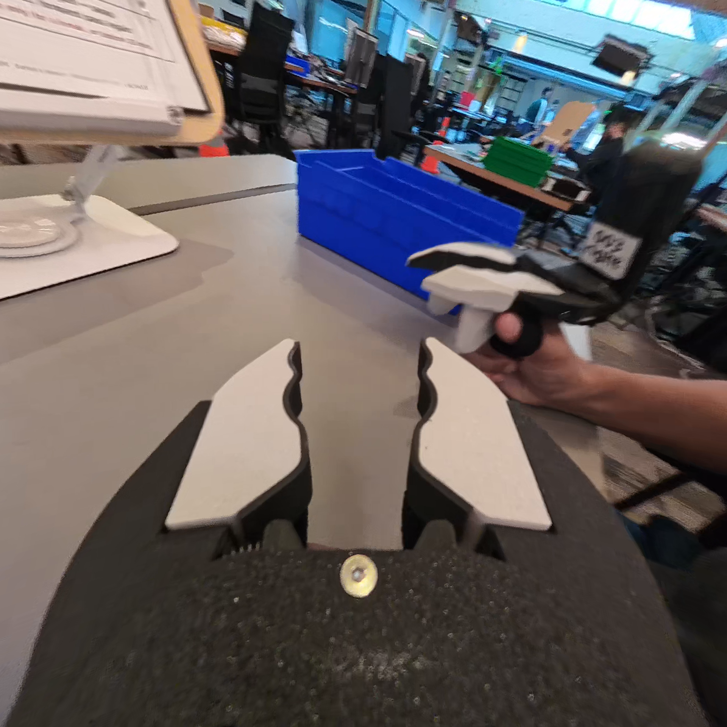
Measured from the camera, is pixel (598, 473) farther than pixel (404, 167)?
=> no
So how far away from us is pixel (414, 596) in this picture, in centimetres?
=> Pixel (414, 596) lies at roughly 4.7 centimeters from the camera.
Compare pixel (549, 481) with pixel (318, 58): which one is closer to the camera?
=> When pixel (549, 481) and pixel (318, 58) are compared by distance to the camera, the closer is pixel (549, 481).
What distance is pixel (93, 251) from the camera at, in centimetres?
=> Pixel (93, 251) has a depth from the camera of 30.3 centimeters.
Give the depth of pixel (607, 59) relative to the camera. In centimetres, please.
=> The camera is separated from pixel (607, 59) by 180.4 centimeters.
how far away is pixel (414, 596) from pixel (549, 481)
In centimetres, please.
=> The Euclidean distance from pixel (549, 481) to pixel (414, 596) measures 4.1 centimeters.
